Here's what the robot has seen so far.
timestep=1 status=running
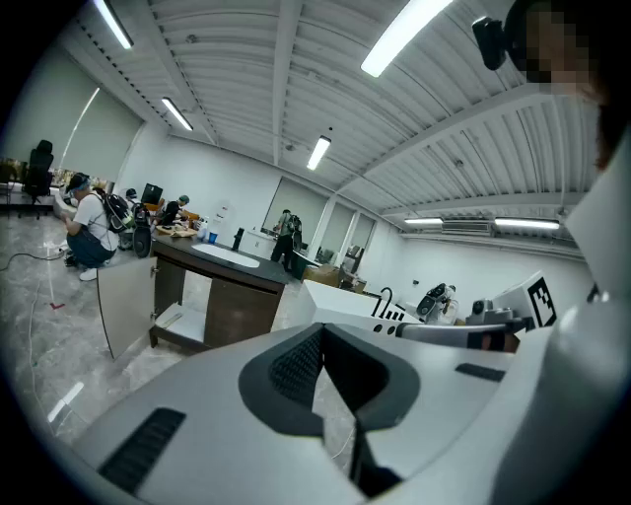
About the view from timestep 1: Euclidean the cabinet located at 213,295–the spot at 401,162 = 10.3 feet
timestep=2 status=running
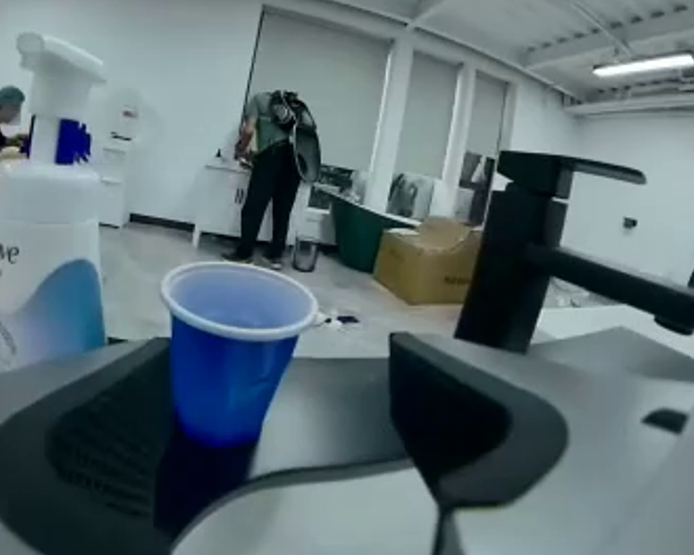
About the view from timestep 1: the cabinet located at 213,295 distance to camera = 2.3 feet
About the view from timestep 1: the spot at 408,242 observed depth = 16.6 feet
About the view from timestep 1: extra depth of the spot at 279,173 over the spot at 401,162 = 5.9 feet
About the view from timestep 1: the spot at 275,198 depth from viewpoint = 13.6 feet
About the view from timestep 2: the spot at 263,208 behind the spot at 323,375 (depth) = 6.9 feet
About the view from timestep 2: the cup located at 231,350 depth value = 0.4 feet
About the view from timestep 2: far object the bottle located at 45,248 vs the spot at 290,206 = The spot at 290,206
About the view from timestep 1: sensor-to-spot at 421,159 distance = 6.2 feet
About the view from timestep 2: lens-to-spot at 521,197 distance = 0.7 feet
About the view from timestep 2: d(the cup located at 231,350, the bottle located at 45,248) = 0.3 feet
